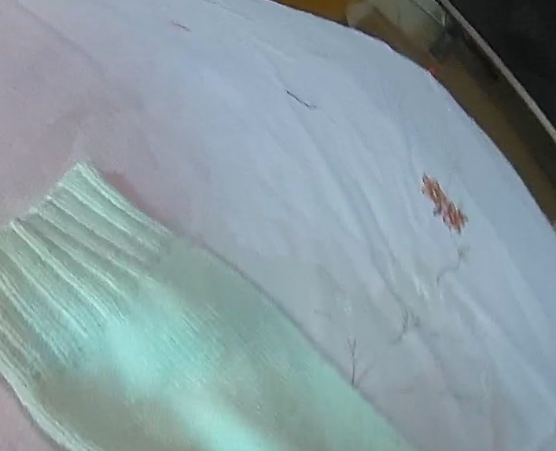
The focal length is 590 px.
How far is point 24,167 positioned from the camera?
142mm

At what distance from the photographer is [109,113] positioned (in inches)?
6.93

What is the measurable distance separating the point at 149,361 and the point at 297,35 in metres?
0.227

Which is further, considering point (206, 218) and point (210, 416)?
point (206, 218)

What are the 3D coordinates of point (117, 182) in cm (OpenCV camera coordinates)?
(-4.4, -1.3, 16.0)

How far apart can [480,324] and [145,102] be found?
0.559 ft

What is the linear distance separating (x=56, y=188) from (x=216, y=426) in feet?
0.236

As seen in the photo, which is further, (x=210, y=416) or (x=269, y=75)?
(x=269, y=75)

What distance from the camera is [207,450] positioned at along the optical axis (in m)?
0.120

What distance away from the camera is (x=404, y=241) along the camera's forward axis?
0.245 meters

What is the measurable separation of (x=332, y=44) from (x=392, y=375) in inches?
8.21

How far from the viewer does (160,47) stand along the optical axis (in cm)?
21.6

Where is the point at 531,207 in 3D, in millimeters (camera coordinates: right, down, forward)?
(184, -19, 406)

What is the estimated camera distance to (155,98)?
0.194m

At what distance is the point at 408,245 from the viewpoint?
0.247 metres

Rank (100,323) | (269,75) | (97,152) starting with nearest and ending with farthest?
(100,323), (97,152), (269,75)

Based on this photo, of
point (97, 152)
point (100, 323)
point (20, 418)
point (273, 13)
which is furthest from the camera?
point (273, 13)

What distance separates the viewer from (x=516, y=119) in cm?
94.4

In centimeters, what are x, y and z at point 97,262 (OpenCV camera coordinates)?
(-4.2, 0.8, 13.2)

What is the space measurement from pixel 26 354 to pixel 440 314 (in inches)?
6.68

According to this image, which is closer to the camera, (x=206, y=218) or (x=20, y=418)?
(x=20, y=418)

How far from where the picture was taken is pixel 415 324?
8.48 inches
